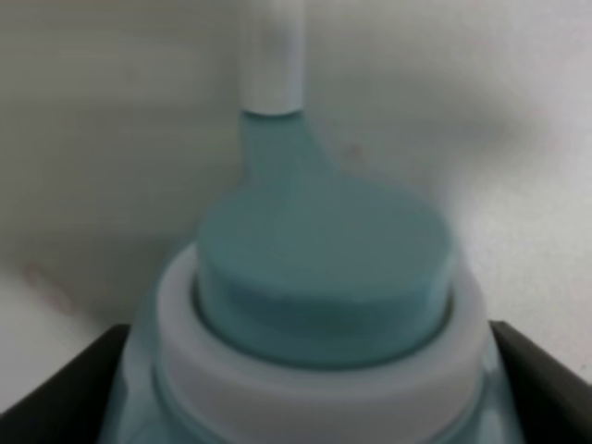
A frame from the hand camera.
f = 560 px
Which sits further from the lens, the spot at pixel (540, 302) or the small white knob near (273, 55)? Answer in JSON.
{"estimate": "spot at pixel (540, 302)"}

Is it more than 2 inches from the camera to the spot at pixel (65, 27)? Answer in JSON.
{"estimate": true}

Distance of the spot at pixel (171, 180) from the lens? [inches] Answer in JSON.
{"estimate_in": 4.6}

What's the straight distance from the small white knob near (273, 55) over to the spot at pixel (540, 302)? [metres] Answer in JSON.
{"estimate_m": 0.081}

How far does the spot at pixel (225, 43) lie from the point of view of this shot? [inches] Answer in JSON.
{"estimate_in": 4.1}

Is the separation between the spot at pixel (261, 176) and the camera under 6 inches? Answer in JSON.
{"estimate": true}

